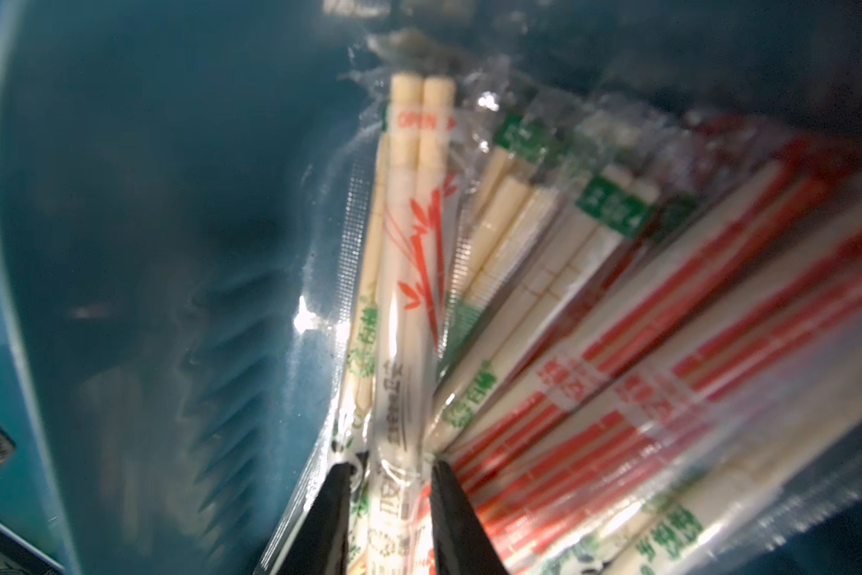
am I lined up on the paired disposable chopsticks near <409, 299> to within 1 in no
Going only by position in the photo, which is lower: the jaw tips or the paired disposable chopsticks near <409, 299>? the jaw tips
